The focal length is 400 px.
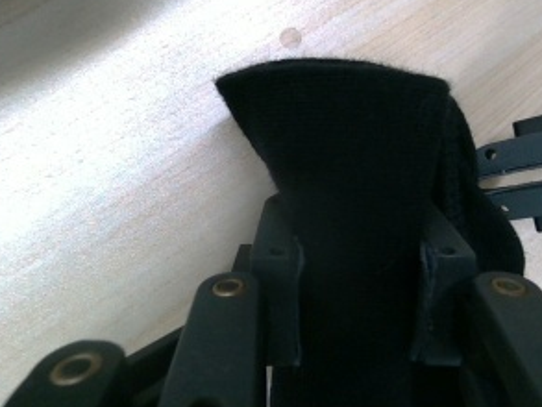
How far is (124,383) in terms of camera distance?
0.198 ft

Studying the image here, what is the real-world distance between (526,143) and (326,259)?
6.5cm

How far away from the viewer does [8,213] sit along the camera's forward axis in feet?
0.35

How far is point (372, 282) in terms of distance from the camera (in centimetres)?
8.4

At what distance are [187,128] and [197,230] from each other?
0.093 feet

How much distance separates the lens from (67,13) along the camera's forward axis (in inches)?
4.15

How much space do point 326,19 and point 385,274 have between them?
3.08 inches

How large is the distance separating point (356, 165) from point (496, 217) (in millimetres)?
33

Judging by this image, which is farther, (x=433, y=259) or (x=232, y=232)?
(x=232, y=232)

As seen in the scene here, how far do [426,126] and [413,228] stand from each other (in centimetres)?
2.1

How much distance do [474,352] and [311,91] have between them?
0.05 meters

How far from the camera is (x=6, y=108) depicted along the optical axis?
0.342 feet

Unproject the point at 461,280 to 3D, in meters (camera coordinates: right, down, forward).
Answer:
(0.037, 0.015, 0.074)

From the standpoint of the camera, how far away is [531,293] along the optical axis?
0.07 m

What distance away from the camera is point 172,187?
0.11 meters

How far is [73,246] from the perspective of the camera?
0.11 m

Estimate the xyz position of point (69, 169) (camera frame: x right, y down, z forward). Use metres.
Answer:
(-0.052, -0.009, 0.108)

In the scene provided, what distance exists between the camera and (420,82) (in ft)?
0.23

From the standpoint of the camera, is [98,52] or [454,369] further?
[98,52]

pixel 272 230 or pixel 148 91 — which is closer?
pixel 272 230

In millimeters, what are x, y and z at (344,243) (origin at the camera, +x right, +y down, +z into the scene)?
(15, 8, 82)
